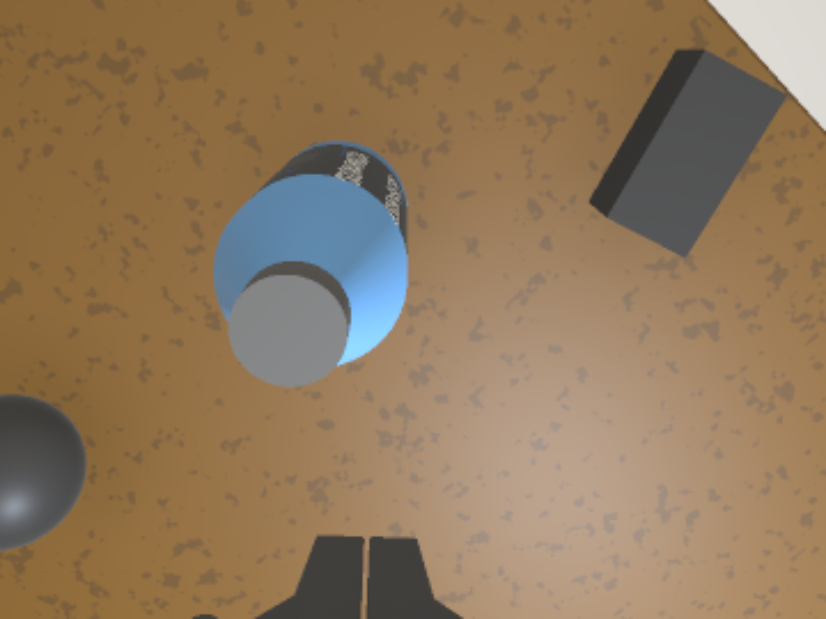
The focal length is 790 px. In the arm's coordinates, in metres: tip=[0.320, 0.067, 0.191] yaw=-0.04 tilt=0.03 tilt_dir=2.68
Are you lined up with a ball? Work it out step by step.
Ball: pixel (1, 473)
Where the gripper would land: (384, 328)
Gap right in the picture ≈ -0.152 m
Gap up in the picture ≈ -0.088 m
Picture right, in the arm's axes = (cos(yaw), sin(yaw)) = (cos(-0.04), sin(-0.04)) = (0.999, -0.040)
Picture up, in the arm's axes = (-sin(yaw), cos(yaw)) = (0.040, 0.999)
Move = gap right × picture right + gap up × picture up = -0.152 × (0.999, -0.040) + (-0.088) × (0.040, 0.999) = (-0.155, -0.082) m
Target = tip + move = (0.320, 0.067) + (-0.155, -0.082) = (0.165, -0.015) m
Distance to move = √((-0.155)² + (-0.082)²) = 0.175 m
Lined up (within 0.02 m)? 0.175 ≥ 0.02, so no
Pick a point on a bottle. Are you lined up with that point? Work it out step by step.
Bottle: pixel (308, 253)
Where the gripper would land: (384, 328)
Gap right in the picture ≈ -0.021 m
Gap up in the picture ≈ 0.028 m
Picture right, in the arm's axes = (cos(yaw), sin(yaw)) = (cos(-0.04), sin(-0.04)) = (0.999, -0.040)
Picture up, in the arm's axes = (-sin(yaw), cos(yaw)) = (0.040, 0.999)
Move = gap right × picture right + gap up × picture up = -0.021 × (0.999, -0.040) + 0.028 × (0.040, 0.999) = (-0.020, 0.029) m
Target = tip + move = (0.320, 0.067) + (-0.020, 0.029) = (0.300, 0.096) m
Distance to move = √((-0.020)² + 0.029²) = 0.035 m
Lined up (within 0.02 m)? 0.035 ≥ 0.02, so no
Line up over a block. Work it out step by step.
Block: pixel (687, 150)
Where the gripper would land: (384, 328)
Gap right in the picture ≈ 0.114 m
Gap up in the picture ≈ 0.050 m
Picture right, in the arm's axes = (cos(yaw), sin(yaw)) = (cos(-0.04), sin(-0.04)) = (0.999, -0.040)
Picture up, in the arm's axes = (-sin(yaw), cos(yaw)) = (0.040, 0.999)
Move = gap right × picture right + gap up × picture up = 0.114 × (0.999, -0.040) + 0.050 × (0.040, 0.999) = (0.116, 0.045) m
Target = tip + move = (0.320, 0.067) + (0.116, 0.045) = (0.436, 0.112) m
Distance to move = √(0.116² + 0.045²) = 0.124 m
Lined up to begin with (within 0.02 m)? 0.124 ≥ 0.02, so no
